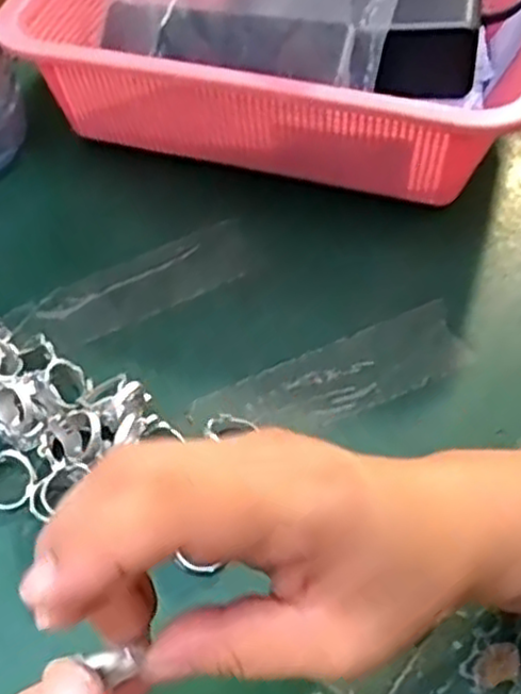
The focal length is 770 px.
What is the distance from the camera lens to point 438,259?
1.422 ft

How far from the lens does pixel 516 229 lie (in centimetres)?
44.1

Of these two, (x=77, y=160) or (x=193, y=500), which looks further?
(x=77, y=160)

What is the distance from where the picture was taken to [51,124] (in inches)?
19.77

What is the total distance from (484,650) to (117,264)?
26.8cm

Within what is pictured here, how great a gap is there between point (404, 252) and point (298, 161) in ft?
0.258

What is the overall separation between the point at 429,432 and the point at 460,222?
0.492ft

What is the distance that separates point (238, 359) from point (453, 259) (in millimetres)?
138

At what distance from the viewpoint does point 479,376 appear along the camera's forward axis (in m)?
0.375

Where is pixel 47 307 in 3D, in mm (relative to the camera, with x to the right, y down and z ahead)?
(-114, -21, 408)

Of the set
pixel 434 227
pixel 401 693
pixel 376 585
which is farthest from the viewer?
pixel 434 227

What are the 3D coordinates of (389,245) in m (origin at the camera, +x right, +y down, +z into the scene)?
(0.072, -0.057, 0.445)

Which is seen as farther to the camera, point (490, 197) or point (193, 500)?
point (490, 197)

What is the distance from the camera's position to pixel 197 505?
170 millimetres

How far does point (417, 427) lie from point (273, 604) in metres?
0.170

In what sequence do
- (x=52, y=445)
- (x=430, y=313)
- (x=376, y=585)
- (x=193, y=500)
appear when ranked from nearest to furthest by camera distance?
(x=193, y=500)
(x=376, y=585)
(x=52, y=445)
(x=430, y=313)

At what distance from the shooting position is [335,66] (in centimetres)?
42.5

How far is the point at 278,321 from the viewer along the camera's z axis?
1.308 ft

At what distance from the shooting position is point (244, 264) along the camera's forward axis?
1.386ft

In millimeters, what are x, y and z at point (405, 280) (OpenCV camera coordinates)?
(78, -36, 427)

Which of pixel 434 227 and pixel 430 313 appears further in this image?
pixel 434 227

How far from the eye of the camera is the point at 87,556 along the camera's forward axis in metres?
0.163

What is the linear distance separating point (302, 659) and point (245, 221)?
0.289m
